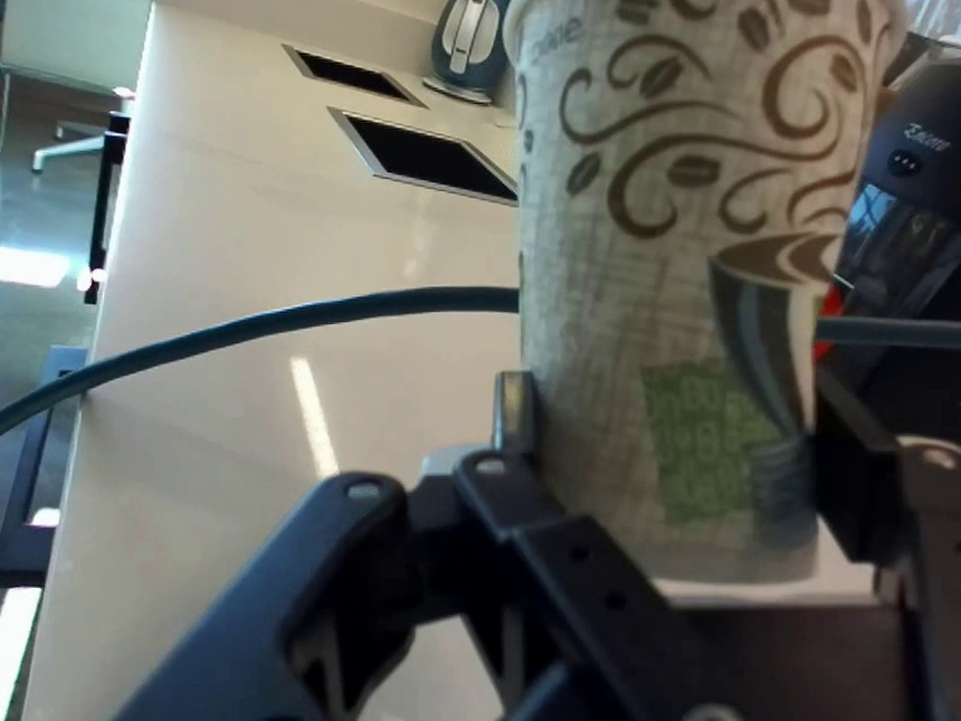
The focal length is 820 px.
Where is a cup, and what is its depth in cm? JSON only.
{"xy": [681, 253], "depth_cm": 13.5}
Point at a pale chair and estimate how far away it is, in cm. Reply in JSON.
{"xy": [69, 6], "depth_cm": 260.3}
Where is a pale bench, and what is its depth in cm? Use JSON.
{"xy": [267, 229], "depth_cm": 53.5}
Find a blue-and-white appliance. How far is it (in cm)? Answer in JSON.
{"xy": [474, 29], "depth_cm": 144.2}
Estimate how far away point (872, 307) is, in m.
0.429
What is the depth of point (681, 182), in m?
0.133
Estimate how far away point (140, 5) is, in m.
2.651
